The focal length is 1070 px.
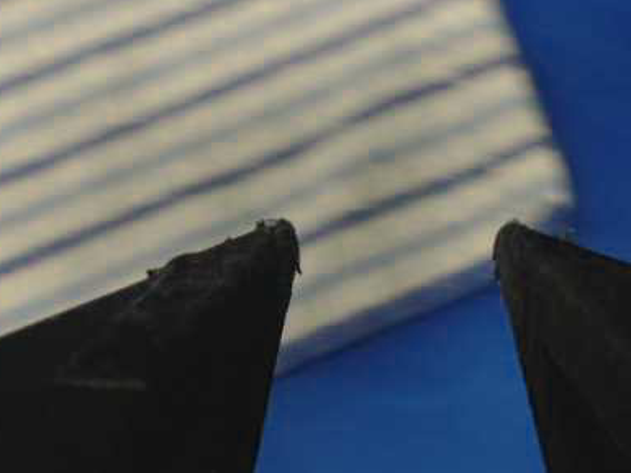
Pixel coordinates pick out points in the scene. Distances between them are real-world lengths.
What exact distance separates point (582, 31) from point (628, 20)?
1.5 cm

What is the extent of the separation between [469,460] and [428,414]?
0.053 feet

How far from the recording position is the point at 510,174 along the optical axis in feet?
0.969

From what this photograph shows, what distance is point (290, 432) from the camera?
0.284 meters

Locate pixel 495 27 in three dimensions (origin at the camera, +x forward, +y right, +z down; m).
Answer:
(0.307, 0.052, -0.061)

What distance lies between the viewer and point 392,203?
0.970ft

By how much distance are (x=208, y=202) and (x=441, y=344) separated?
2.96 inches

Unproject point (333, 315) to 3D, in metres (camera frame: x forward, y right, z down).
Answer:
(0.285, 0.005, 0.021)

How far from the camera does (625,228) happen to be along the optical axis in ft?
0.970

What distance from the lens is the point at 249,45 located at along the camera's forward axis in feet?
1.016

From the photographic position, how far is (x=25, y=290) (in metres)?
0.292

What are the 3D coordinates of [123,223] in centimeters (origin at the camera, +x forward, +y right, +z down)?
(29.7, -5.3, -0.4)

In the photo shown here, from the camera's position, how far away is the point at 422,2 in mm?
310

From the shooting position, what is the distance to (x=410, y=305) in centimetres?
28.9

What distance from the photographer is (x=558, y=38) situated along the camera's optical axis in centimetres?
31.4

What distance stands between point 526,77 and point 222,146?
9.0 centimetres

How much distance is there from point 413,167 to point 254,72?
54 mm

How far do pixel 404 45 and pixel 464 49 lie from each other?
0.018 meters
